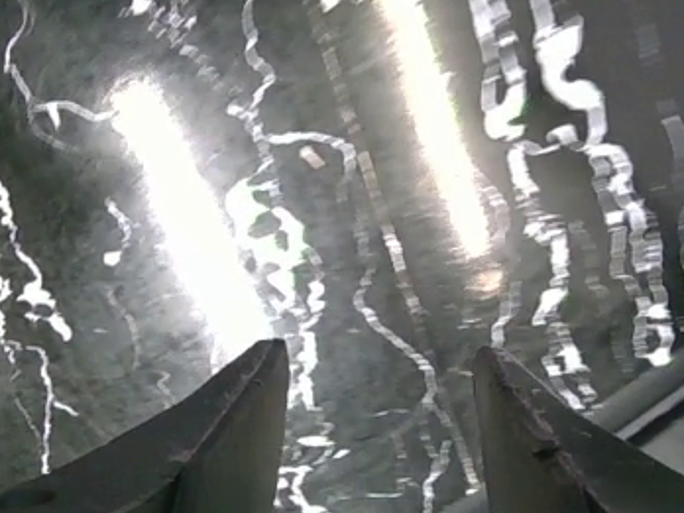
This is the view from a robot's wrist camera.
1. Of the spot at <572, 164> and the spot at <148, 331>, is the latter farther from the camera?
no
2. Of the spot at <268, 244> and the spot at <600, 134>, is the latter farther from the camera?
yes
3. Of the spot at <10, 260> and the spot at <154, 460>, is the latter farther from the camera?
no
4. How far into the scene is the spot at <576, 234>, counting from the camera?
I'd estimate 39.5 cm.
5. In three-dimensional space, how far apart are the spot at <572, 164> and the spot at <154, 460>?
Straight line: 33.7 cm.
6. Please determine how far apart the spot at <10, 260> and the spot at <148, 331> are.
5.9 cm or so.
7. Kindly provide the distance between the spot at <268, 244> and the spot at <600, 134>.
My estimate is 18.5 cm.
